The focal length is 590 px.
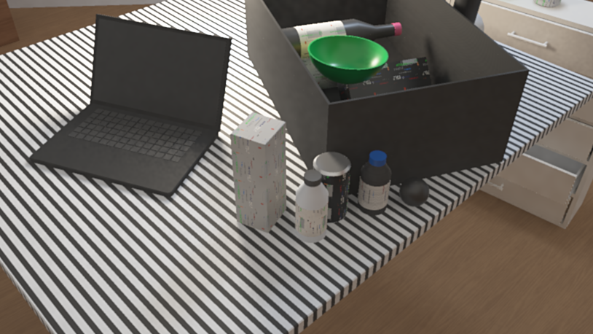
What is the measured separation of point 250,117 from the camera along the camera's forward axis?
3.283 ft

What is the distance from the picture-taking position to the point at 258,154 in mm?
960

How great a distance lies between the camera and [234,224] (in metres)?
1.09

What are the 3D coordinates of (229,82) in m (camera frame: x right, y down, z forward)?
(-0.167, -0.209, 1.468)

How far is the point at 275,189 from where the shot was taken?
1037 millimetres

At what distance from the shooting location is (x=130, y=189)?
1.16 meters

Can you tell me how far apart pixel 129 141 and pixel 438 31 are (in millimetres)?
745

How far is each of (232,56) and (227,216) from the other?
0.61 meters

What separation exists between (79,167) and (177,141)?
0.663ft

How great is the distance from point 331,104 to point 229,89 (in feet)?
1.65

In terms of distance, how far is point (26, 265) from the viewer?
1.01 metres

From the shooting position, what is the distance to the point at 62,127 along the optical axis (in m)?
1.29

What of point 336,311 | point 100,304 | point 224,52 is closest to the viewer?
point 100,304

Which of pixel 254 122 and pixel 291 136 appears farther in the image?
pixel 291 136

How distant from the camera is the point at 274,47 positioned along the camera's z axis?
1.28 metres

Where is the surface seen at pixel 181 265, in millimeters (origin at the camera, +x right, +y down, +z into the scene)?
(-197, 169, 1008)

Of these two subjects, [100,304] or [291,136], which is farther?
[291,136]

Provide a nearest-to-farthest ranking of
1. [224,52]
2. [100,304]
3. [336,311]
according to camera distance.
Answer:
[100,304], [224,52], [336,311]

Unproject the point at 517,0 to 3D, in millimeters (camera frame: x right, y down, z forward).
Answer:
(742, -559, 1974)

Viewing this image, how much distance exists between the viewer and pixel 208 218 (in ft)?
3.60

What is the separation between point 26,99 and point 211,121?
46.9 cm

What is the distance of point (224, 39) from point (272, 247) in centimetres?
47.2

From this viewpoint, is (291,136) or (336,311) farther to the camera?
(336,311)
